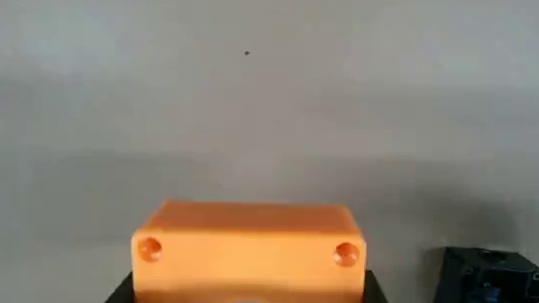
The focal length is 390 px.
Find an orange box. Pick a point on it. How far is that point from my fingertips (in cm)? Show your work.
Where the fingertips would meet: pixel (254, 279), depth ≈ 15.6 cm
Orange box: pixel (206, 257), depth ≈ 12.4 cm
Forward = object depth - fingertip depth = 12.4 - 15.6 = -3.2 cm
Right of the fingertips ≈ -1.4 cm
Down from the fingertips ≈ -1.7 cm
Distance = √(forward² + right² + down²) = √((-3.2)² + (-1.4)² + (-1.7)²) = 3.9 cm
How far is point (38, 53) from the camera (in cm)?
29.9
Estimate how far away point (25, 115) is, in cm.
30.8
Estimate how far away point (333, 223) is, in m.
0.136
